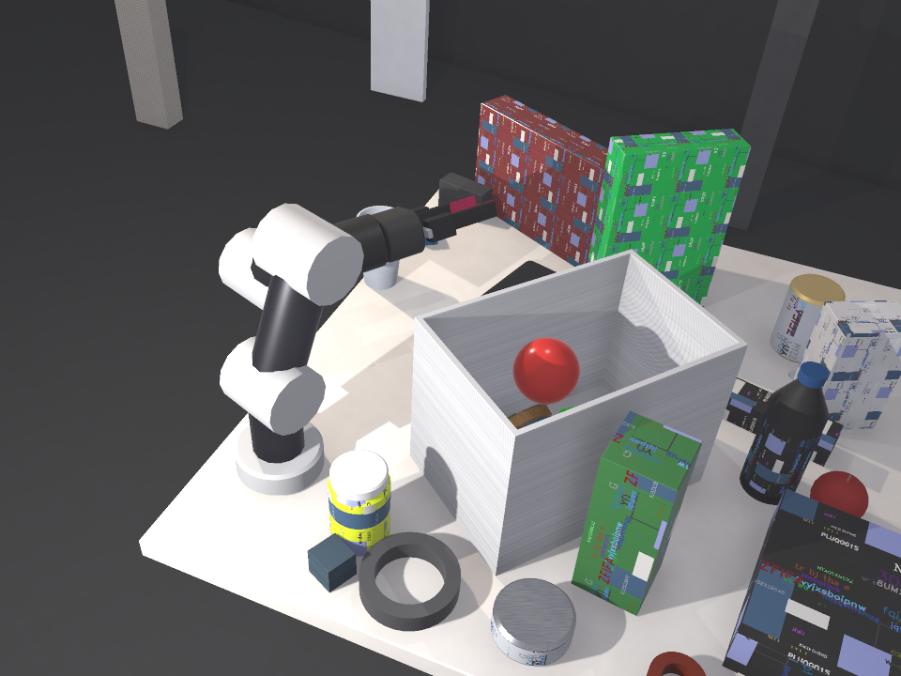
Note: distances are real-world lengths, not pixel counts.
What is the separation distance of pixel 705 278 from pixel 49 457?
158.6 cm

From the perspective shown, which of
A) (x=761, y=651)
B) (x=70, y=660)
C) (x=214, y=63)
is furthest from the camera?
(x=214, y=63)

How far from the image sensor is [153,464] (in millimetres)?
2118

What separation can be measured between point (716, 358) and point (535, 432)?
231mm

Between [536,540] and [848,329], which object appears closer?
[536,540]

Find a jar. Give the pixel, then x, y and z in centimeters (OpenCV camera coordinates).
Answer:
[359, 499], at (-9.4, 16.8, 92.7)

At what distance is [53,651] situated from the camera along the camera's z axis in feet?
5.71

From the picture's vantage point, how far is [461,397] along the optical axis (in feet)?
3.02

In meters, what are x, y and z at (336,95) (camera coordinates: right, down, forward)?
(-0.471, -1.001, 3.692)

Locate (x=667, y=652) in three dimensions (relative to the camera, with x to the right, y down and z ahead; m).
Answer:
(0.218, 0.315, 0.899)

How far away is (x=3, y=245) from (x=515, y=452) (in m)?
2.42

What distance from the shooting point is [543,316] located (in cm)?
107.2

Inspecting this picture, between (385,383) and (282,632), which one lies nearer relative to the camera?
(385,383)

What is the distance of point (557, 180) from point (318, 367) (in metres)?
0.48

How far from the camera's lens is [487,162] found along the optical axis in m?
1.51

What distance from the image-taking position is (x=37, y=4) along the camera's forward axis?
4281 mm

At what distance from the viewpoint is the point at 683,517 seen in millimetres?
1057

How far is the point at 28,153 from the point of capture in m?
3.20
